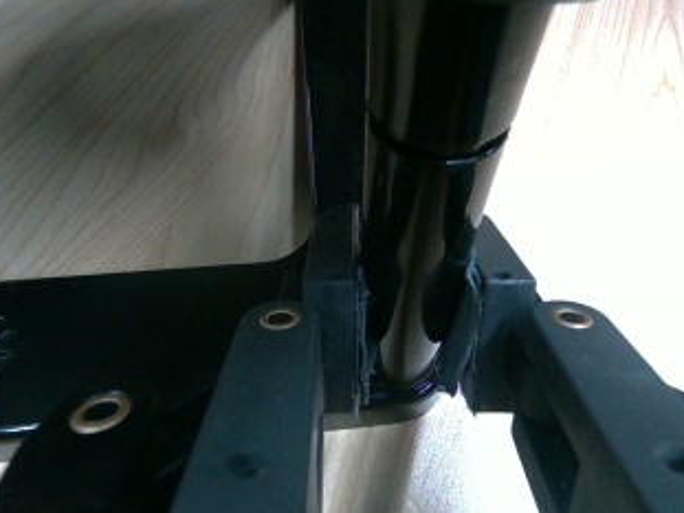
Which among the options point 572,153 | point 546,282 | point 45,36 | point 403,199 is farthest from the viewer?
point 45,36

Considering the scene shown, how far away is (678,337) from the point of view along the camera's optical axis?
4.70 inches

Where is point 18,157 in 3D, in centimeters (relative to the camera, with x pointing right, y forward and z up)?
(-10.4, 15.9, 3.2)

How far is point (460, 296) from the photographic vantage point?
0.083 meters

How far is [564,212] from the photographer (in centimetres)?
14.3

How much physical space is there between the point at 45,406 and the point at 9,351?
0.63 inches

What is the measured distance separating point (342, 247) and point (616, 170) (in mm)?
115

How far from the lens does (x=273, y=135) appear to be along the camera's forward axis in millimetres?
163

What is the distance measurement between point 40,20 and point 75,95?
5.2cm

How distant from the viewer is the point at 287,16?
0.661 ft

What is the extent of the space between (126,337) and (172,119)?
9.2cm

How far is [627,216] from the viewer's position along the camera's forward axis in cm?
14.2

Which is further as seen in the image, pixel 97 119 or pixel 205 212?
pixel 97 119

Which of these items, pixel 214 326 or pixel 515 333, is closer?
pixel 515 333

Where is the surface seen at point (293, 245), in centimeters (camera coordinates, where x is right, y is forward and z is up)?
(-1.4, 13.8, 0.3)

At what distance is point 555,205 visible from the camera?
0.145 m

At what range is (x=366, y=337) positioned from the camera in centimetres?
9.2
